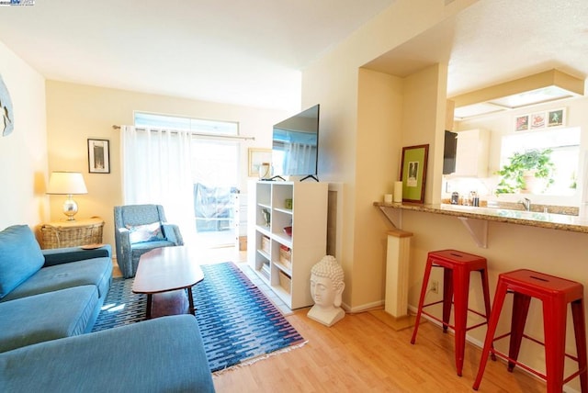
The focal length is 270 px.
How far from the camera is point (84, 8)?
2072mm

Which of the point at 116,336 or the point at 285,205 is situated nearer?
the point at 116,336

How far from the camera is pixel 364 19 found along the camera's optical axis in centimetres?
220

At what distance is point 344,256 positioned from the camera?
258 cm

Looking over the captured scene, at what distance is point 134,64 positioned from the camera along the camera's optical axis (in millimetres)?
3086

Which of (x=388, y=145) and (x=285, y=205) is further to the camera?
(x=285, y=205)

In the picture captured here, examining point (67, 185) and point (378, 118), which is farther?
point (67, 185)

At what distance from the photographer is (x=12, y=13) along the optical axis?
213cm

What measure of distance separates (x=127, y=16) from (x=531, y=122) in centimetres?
507

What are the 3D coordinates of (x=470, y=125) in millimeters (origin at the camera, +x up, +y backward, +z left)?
(1216, -4578, -3021)

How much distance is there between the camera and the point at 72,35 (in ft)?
8.07

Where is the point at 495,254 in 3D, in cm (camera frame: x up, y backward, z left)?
(-41, -190, -143)

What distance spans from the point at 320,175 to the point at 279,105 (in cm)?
228

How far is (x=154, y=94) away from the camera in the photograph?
163 inches

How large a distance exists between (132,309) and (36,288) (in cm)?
77

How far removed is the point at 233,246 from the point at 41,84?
3470mm

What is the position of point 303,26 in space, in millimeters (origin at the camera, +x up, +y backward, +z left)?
(1451, -2281, -82)

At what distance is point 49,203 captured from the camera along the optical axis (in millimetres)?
3641

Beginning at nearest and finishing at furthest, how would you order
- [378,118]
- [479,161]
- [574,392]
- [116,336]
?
[116,336], [574,392], [378,118], [479,161]

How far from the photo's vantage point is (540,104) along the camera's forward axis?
3.36 meters

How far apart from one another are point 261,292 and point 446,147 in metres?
2.39

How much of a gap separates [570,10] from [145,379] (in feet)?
9.47

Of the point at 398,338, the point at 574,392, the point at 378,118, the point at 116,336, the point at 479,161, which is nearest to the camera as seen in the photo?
the point at 116,336
